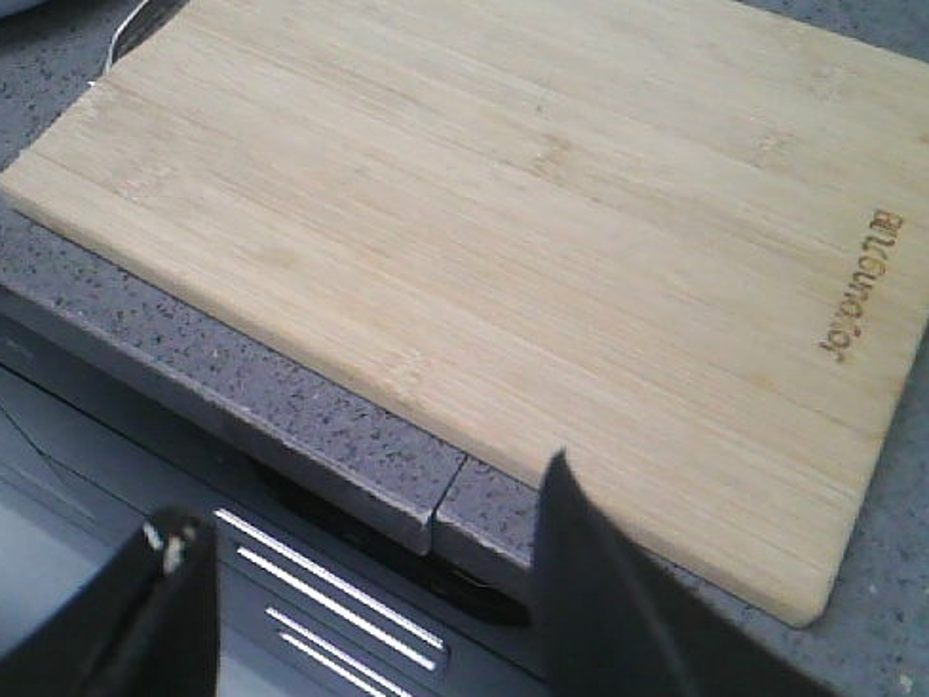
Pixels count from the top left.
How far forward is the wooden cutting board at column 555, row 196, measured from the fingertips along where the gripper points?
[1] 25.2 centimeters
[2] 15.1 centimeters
[1]
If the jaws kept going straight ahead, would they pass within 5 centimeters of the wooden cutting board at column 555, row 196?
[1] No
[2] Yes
[1]
